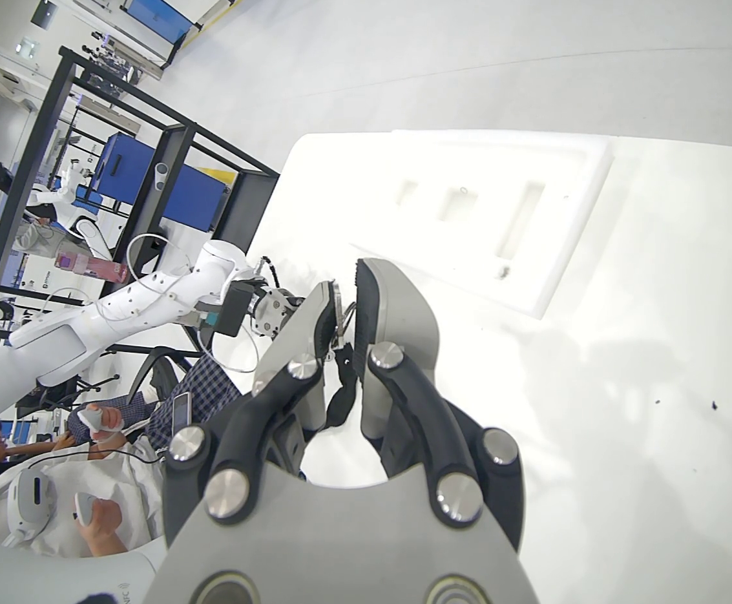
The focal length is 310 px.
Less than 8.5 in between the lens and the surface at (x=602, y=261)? Nope.
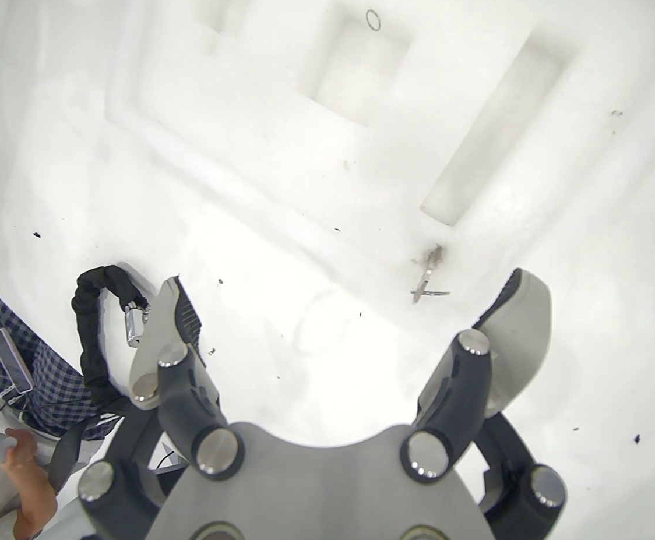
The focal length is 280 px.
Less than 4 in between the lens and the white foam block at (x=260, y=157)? Nope.
